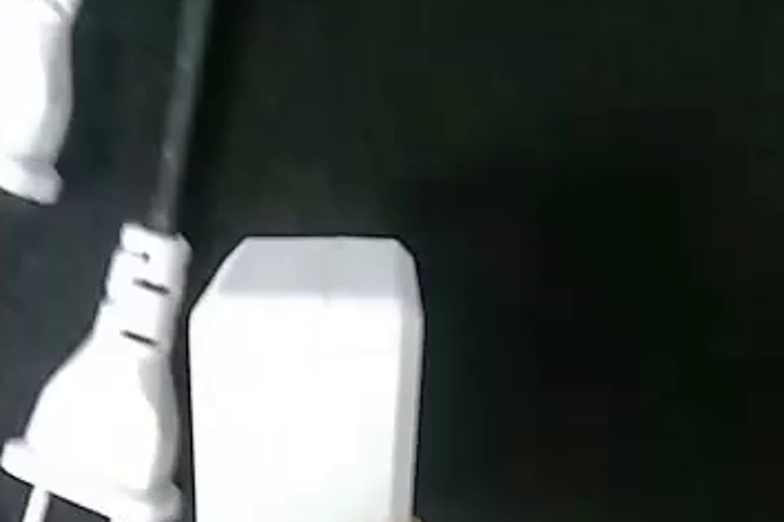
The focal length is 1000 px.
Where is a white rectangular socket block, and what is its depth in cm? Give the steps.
Pixel: (306, 326)
Endpoints: (196, 493), (410, 493)
Apparent size = 410 − 196 = 214 px
Actual size ≈ 2.2 cm
Distance = focal length × actual size / apparent size = 1000 × 2.2 / 214 = 10.3 cm
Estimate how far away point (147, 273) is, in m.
0.145
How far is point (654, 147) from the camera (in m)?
0.126
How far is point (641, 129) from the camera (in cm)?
12.6
